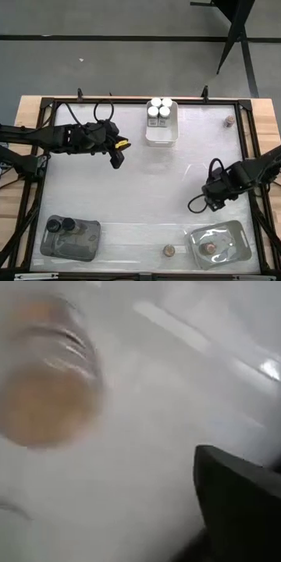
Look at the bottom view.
Operator: How far off is the spot at pixel <149, 476> from whoever took this picture? Give it in cm. Leave out the unit.
Robot: 22.8
Operator: Say the depth of the spot at pixel <15, 483>. Give it in cm. Leave out the unit.
Robot: 21.0
Operator: Is the brown-topped jar near <37, 383> at less than 30 centimetres from the camera?
Robot: yes
Operator: The spot at pixel <276, 531> or the spot at pixel <97, 481>: which one is nearer the camera?
Robot: spot at pixel <276, 531>
Operator: depth of the spot at pixel <256, 495>
Give it in cm. Leave out the unit.
Robot: 8.6
Operator: What's the range from the camera to the spot at pixel <36, 508>? Give it in cm. Leave out the unit.
Robot: 22.3
